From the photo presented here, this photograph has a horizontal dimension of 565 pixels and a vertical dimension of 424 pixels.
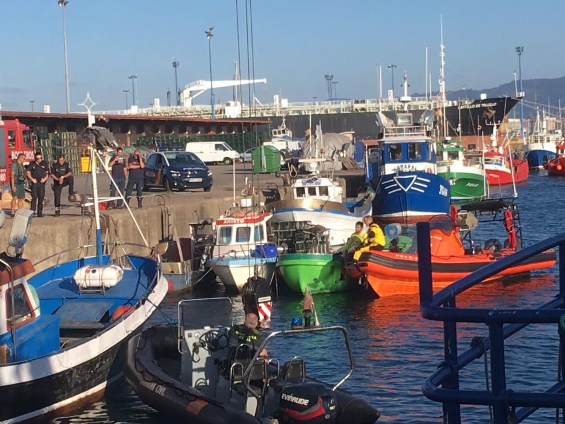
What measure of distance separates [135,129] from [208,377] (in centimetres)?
5433

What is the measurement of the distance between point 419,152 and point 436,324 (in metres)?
21.8

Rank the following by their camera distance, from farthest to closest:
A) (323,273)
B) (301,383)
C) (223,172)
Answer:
(223,172) > (323,273) > (301,383)

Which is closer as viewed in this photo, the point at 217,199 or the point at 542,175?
the point at 217,199

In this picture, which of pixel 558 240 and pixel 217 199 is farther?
pixel 217 199

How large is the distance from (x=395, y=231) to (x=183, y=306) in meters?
12.5

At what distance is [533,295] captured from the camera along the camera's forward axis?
21.4m

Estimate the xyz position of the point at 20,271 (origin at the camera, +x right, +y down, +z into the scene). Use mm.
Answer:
(-3533, 796, 12680)

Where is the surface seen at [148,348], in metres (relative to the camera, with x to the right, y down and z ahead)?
(-1.99, 2.03, 13.97)

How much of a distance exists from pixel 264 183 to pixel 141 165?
44.2 ft

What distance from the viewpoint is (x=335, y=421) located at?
10.3 meters

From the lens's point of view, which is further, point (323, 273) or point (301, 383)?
point (323, 273)

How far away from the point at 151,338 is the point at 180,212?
42.7 feet

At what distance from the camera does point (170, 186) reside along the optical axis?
3297 centimetres

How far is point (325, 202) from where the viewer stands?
1085 inches

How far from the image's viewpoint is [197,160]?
34.0 m

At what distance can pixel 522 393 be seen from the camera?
421cm

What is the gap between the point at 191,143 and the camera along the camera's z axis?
59.1 meters

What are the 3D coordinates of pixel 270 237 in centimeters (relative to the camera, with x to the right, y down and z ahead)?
(-32, 66, 2478)

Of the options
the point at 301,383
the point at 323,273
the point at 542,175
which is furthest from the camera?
the point at 542,175

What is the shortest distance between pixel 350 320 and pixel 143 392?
7.84m

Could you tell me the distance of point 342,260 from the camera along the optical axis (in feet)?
74.9

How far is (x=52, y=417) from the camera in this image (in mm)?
13164
